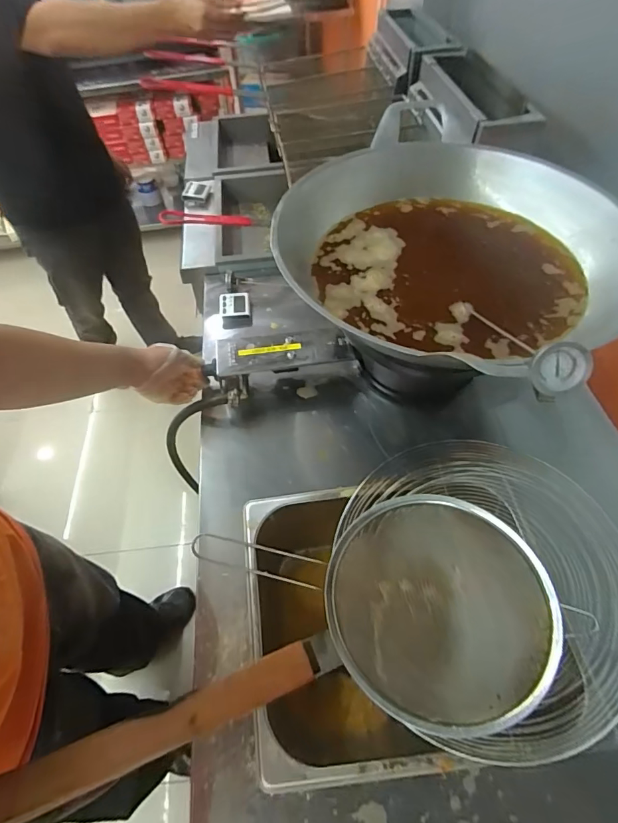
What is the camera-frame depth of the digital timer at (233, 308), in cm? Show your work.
Edge pixels: (234, 292), (234, 327)
Actual span across the line of sight: about 7.9 cm
Span in the image = 327 - 292 = 35 px
Focal length: about 440 px
Distance = focal length * actual span / span in the image = 440 * 7.9 / 35 = 99.3 cm
